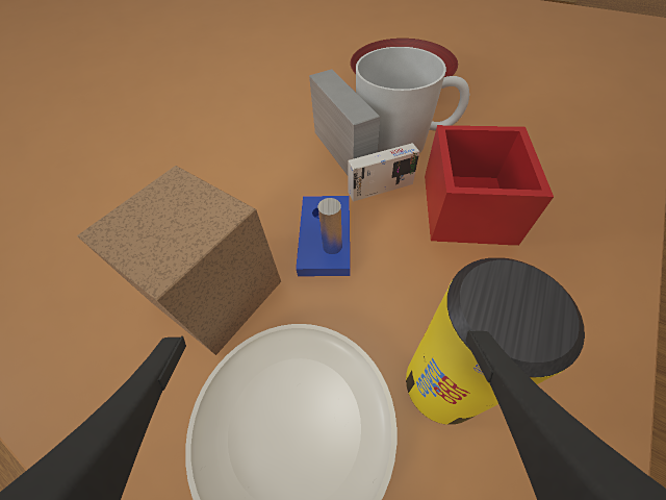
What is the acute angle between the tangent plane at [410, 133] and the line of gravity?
4 deg

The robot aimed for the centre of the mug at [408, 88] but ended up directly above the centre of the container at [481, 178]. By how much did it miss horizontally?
13.4 cm

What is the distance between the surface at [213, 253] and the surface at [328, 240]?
10.5 cm

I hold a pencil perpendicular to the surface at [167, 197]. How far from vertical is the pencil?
0 deg

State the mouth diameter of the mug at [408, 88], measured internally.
8.8 cm

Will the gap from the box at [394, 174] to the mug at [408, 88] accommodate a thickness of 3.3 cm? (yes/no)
no

